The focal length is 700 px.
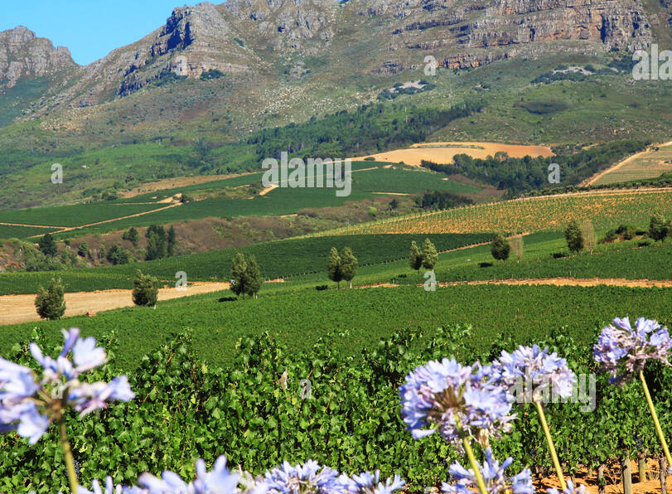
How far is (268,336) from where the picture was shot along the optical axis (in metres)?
19.7

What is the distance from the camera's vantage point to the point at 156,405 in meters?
15.8

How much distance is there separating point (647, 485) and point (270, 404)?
1069 cm

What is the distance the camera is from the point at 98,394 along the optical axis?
2087 millimetres

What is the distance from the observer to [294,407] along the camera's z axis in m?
16.4

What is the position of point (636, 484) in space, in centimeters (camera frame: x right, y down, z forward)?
(816, 644, 1978)

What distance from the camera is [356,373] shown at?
1858cm

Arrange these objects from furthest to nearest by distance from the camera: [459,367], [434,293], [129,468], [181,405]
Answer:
[434,293], [181,405], [129,468], [459,367]

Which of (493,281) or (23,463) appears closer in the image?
(23,463)

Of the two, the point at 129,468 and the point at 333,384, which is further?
the point at 333,384

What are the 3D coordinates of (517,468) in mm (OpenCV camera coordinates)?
(4447, 5440, 17756)

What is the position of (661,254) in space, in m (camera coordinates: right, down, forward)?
(30.89, 0.62, 68.17)

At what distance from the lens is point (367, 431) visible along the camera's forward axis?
54.8ft

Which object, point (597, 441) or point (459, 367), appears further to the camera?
point (597, 441)

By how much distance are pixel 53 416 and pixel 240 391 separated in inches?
578

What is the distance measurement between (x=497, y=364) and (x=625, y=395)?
51.7 ft

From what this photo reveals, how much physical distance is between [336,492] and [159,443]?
11.3 meters

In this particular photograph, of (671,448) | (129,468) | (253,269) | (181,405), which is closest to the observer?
(129,468)

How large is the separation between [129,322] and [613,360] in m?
52.9

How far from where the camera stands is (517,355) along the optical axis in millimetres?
4676

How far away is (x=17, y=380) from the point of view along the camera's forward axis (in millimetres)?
2011

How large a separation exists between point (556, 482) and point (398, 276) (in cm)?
6105

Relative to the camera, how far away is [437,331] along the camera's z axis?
23.7m
